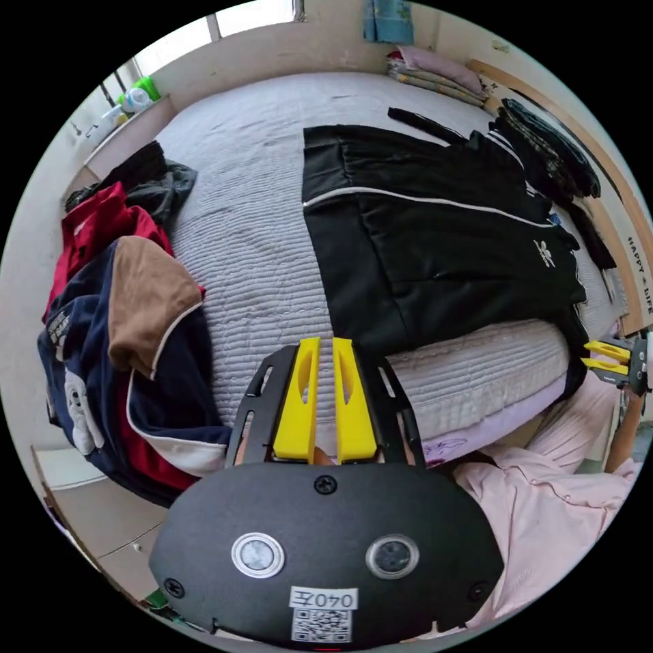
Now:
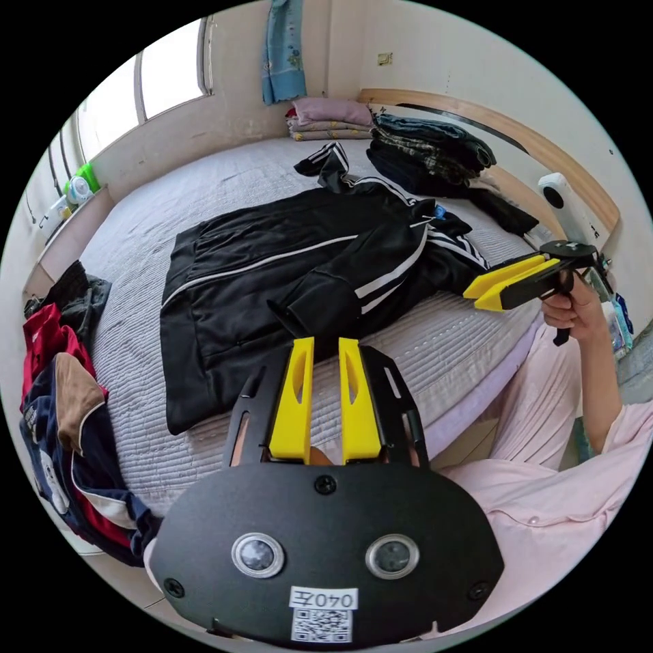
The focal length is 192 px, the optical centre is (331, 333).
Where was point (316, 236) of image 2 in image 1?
[478, 198]
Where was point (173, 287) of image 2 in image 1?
[319, 186]
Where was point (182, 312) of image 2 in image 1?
[344, 218]
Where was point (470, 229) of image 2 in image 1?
[577, 248]
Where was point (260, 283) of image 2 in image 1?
[441, 222]
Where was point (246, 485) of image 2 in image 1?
on the gripper
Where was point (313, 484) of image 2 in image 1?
on the gripper
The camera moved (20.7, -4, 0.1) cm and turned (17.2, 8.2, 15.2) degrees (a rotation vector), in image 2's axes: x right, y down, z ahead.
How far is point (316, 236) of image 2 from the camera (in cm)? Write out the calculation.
Same point in image 1: (478, 198)
Lens distortion: too large to triangulate
Depth ≈ 36.7 cm
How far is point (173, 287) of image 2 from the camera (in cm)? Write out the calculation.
Same point in image 1: (319, 186)
Lens distortion: too large to triangulate
Depth ≈ 30.0 cm
